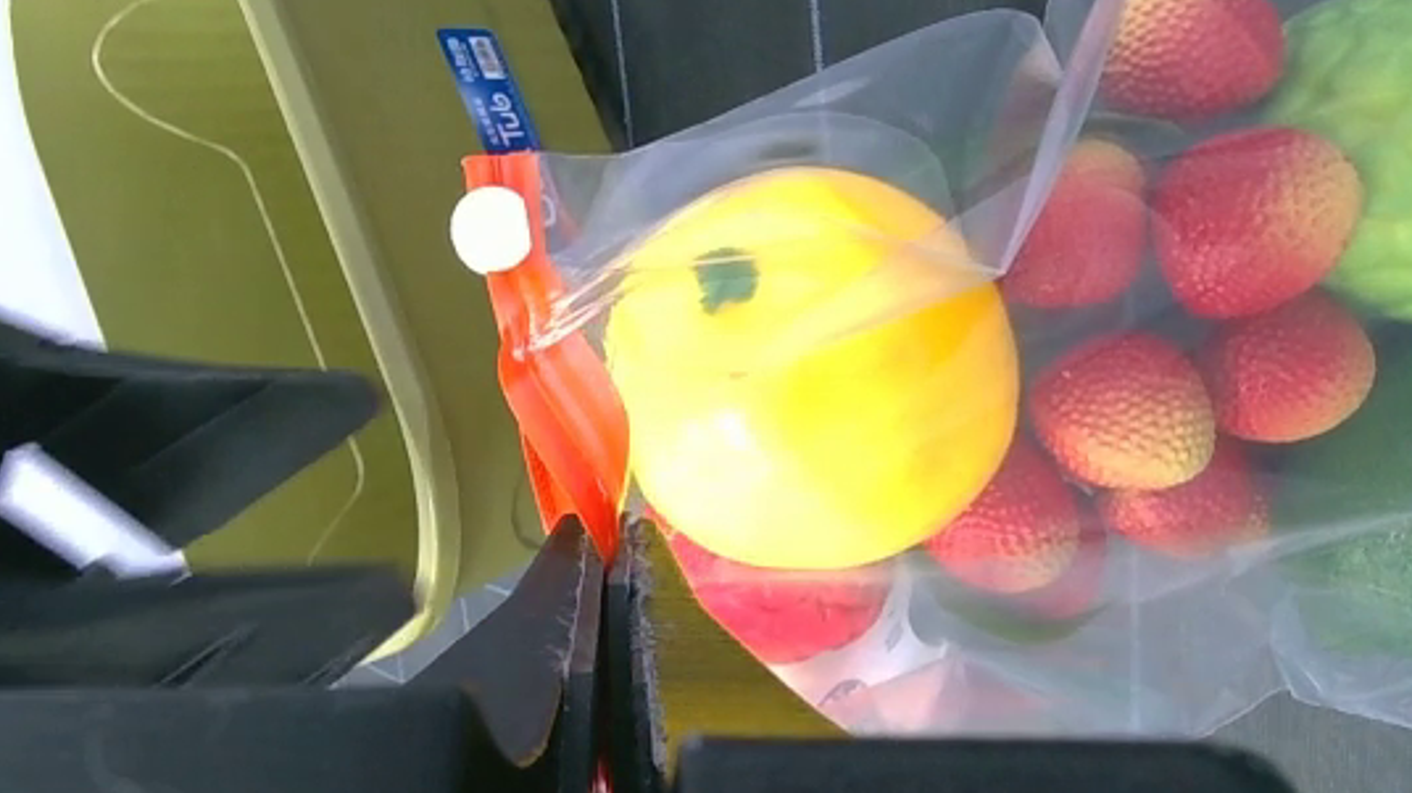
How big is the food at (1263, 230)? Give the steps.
Physical size ~ 4.4 cm
Edges: (1217, 139), (1295, 294)
Apparent size = sqrt((1295 - 1217)**2 + (294 - 139)**2) = 174 px
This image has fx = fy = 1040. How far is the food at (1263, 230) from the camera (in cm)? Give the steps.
Depth = focal length * physical size / apparent size = 1040 * 4.4 / 174 = 26.3 cm
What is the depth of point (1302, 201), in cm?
24.9
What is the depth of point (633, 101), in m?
0.45
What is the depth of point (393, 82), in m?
0.36
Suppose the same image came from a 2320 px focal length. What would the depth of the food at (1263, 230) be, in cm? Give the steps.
Depth = focal length * physical size / apparent size = 2320 * 4.4 / 174 = 58.7 cm
